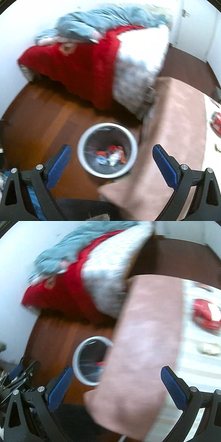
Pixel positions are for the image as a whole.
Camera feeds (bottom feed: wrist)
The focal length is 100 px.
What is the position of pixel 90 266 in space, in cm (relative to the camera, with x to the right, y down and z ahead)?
(-10.6, -33.0, 45.8)

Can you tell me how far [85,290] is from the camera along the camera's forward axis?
555 millimetres

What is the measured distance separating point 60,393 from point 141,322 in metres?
0.27

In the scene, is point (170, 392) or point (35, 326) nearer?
point (170, 392)

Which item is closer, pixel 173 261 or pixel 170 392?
pixel 170 392

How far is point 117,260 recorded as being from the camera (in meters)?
0.42

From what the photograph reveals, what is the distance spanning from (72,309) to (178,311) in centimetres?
74.5

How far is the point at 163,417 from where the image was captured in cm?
17.1

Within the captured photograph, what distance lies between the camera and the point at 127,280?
465mm

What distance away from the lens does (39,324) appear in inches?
56.95

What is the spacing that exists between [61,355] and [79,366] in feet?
1.74

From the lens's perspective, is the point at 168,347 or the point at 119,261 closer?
the point at 168,347

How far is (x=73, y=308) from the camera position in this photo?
30.66 inches

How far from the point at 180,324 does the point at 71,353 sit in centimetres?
91.5

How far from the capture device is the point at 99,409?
0.24 m

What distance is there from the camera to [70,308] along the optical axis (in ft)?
2.62

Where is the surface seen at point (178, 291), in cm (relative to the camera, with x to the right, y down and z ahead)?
(23.2, -14.4, 28.9)

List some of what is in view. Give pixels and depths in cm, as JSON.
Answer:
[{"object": "bin", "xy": [90, 360], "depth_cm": 64.4}]
